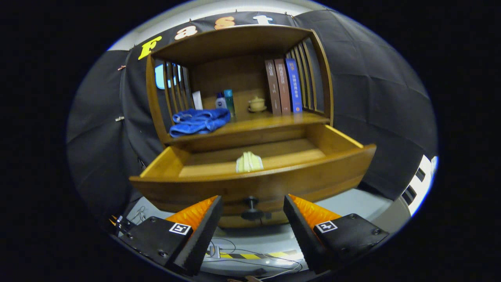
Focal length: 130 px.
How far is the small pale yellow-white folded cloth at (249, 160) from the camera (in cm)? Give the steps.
True size ≈ 7.3 cm
Edges: (236, 163), (261, 159)
Size in the image = √((261 - 236)² + (163 - 159)²) = 25 px
Distance from the camera = focal length × true size / size in the image = 130 × 7.3 / 25 = 38.0 cm
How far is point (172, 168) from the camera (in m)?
0.33
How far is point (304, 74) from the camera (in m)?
0.41
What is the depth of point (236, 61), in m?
0.53
